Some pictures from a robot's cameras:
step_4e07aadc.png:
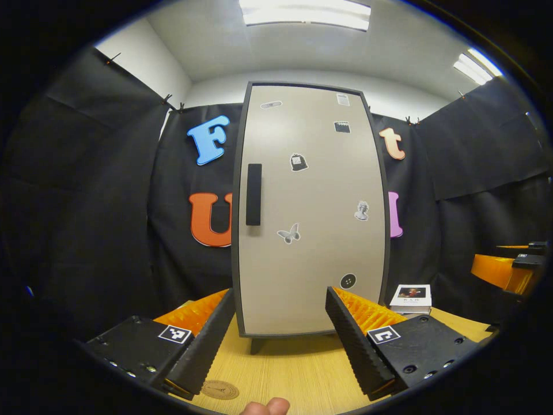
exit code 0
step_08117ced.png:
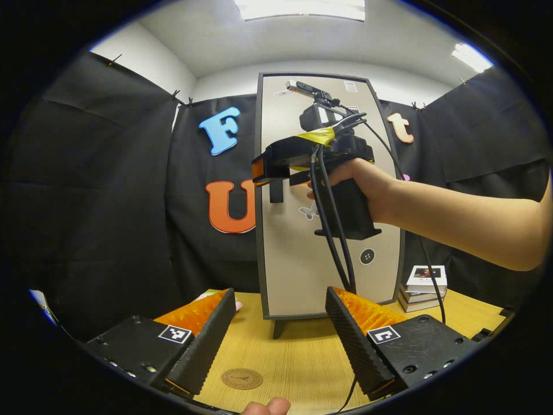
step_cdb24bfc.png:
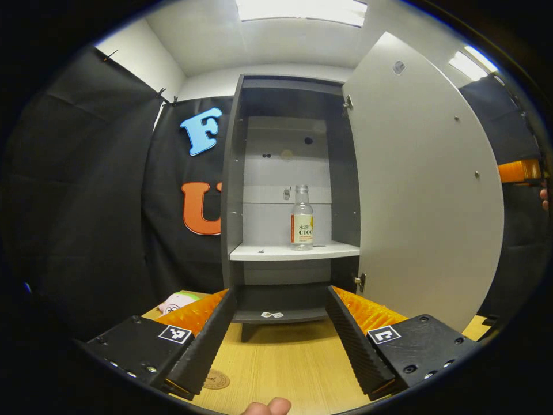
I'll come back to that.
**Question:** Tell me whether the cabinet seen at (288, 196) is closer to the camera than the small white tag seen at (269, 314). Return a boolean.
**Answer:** false

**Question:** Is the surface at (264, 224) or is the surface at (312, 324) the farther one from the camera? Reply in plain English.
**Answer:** For the surface at (264, 224) versus the surface at (312, 324), the deeper object is the surface at (264, 224).

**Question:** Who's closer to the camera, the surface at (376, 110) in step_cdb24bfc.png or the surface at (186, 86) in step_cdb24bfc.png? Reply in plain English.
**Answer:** Between the surface at (376, 110) in step_cdb24bfc.png and the surface at (186, 86) in step_cdb24bfc.png, the one more in the foreground is the surface at (376, 110) in step_cdb24bfc.png.

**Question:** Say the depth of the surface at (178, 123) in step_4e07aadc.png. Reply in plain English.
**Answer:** The scene depth at the surface at (178, 123) in step_4e07aadc.png is 909 mm.

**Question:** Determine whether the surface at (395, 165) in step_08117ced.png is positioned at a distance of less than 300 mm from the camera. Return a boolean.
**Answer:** false

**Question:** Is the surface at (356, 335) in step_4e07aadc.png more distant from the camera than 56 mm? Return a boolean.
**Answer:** true

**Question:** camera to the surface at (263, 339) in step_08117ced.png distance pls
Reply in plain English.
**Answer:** Along the camera's viewing axis, the surface at (263, 339) in step_08117ced.png is 421 mm out.

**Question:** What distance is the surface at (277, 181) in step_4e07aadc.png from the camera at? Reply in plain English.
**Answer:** Seen from the camera, the surface at (277, 181) in step_4e07aadc.png lies at a depth of 408 mm.

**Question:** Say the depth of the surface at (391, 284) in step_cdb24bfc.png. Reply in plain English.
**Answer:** The surface at (391, 284) in step_cdb24bfc.png lies at roughly 297 mm from the camera.

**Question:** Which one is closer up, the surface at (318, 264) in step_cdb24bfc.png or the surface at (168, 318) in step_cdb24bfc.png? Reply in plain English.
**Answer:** Looking at the surface at (318, 264) in step_cdb24bfc.png and the surface at (168, 318) in step_cdb24bfc.png, what sits nearer the lens is the surface at (168, 318) in step_cdb24bfc.png.

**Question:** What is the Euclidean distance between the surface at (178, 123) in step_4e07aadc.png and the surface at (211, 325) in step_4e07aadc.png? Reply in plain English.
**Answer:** The surface at (178, 123) in step_4e07aadc.png and the surface at (211, 325) in step_4e07aadc.png sit about 1196 mm from each other.

